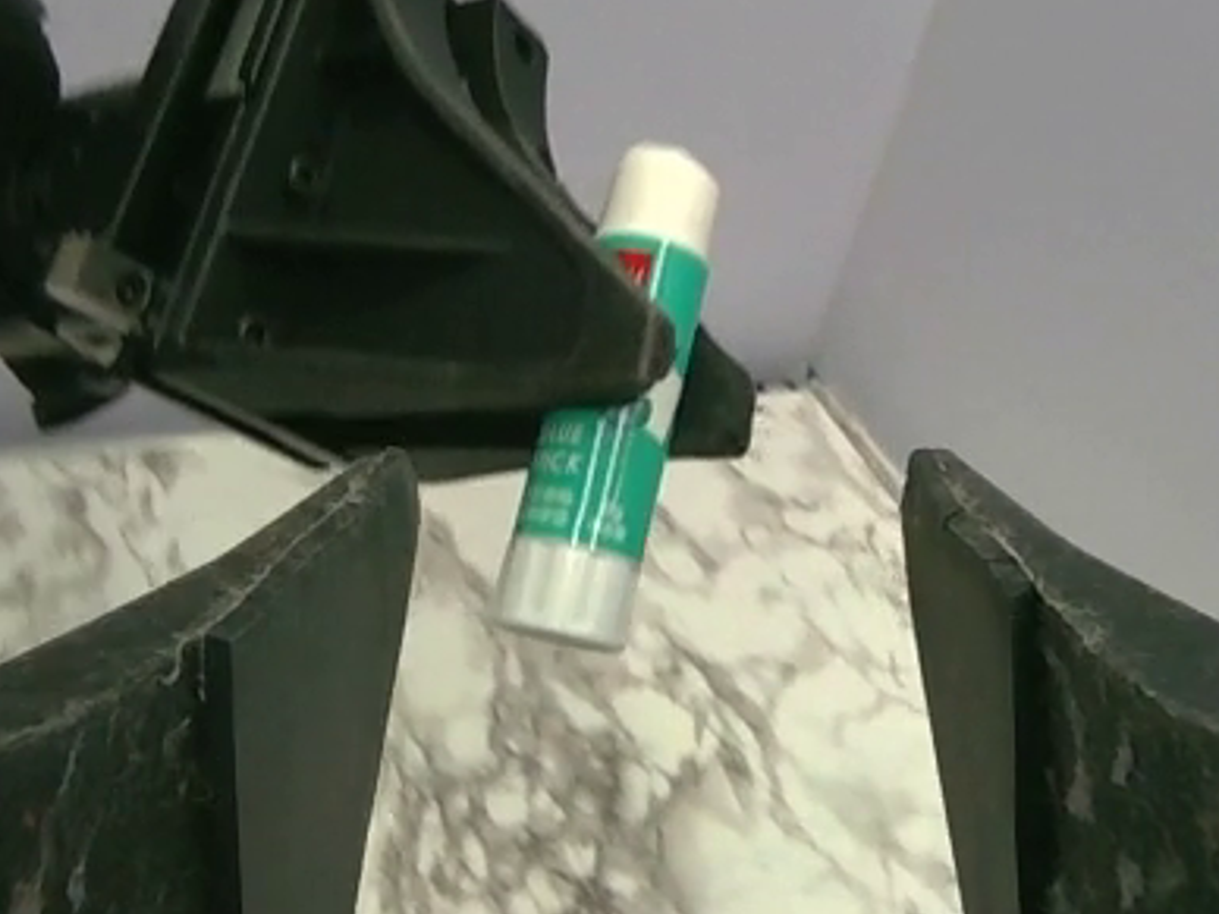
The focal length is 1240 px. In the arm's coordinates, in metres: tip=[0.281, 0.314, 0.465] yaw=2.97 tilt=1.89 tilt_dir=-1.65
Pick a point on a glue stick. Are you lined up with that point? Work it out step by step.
Glue stick: pixel (601, 460)
Going straight down, the gripper lands at: (601, 653)
Gap right in the image ≈ -0.005 m
Gap up in the image ≈ 0.021 m
Image right, in the arm's axes = (cos(yaw), sin(yaw)) = (cos(2.97), sin(2.97)) = (-0.985, 0.171)
Image up, in the arm's axes = (-sin(yaw), cos(yaw)) = (-0.171, -0.985)
Move = gap right × image right + gap up × image up = -0.005 × (-0.985, 0.171) + 0.021 × (-0.171, -0.985) = (0.001, -0.022) m
New position = tip + move = (0.281, 0.314) + (0.001, -0.022) = (0.282, 0.292) m
Distance to move = √(0.001² + (-0.022)²) = 0.022 m
Lined up (within 0.02 m)? 0.022 ≥ 0.02, so no
